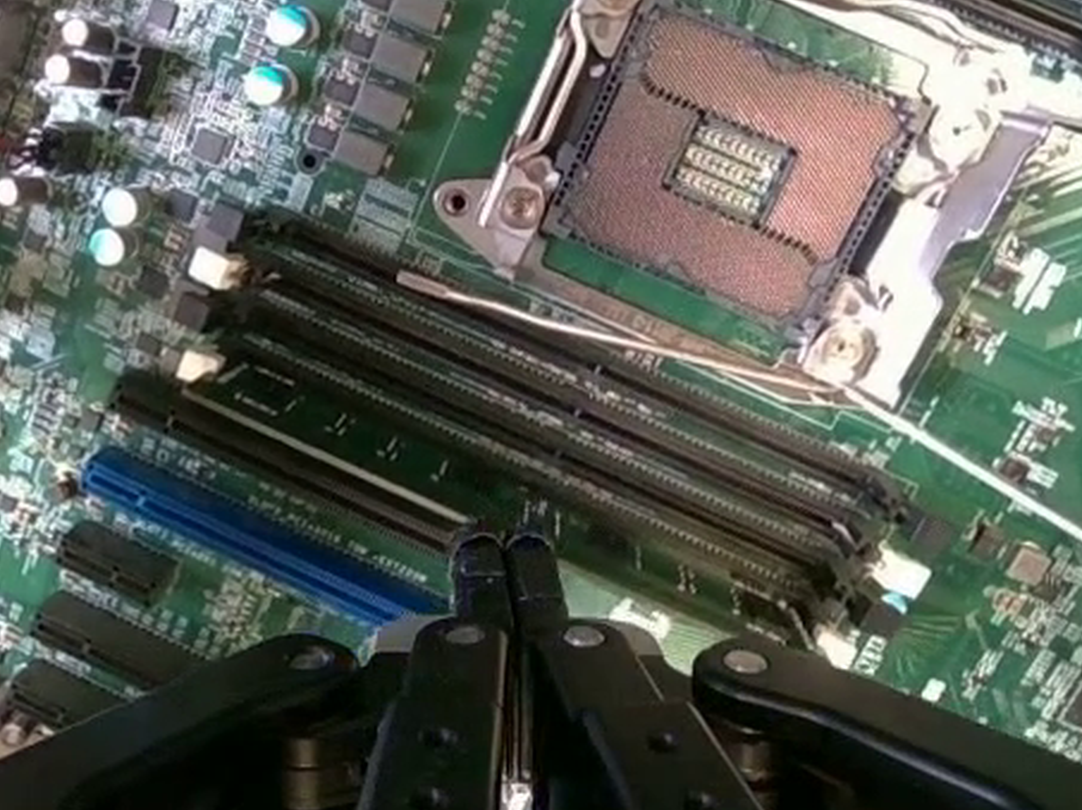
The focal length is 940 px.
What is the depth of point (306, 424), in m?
0.18
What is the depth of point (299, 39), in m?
0.19
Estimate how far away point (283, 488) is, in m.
0.21
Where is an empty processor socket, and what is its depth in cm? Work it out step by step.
Pixel: (722, 168)
Opposite edges: (594, 109), (866, 226)
Size in pixels = √((866 - 594)² + (226 - 109)²) = 296 px
True size ≈ 5.8 cm
Depth = focal length × true size / size in pixels = 940 × 5.8 / 296 = 18.4 cm
